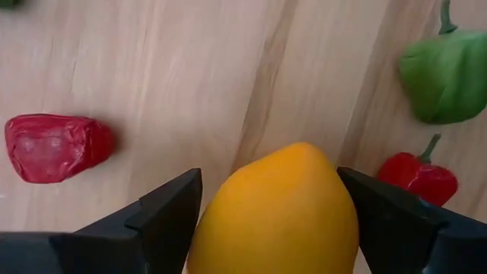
> I'm curious how wide the red berry is. [m]
approximately 0.027 meters
> What's the depth of the yellow-orange lemon in this frame in m?
approximately 0.073 meters
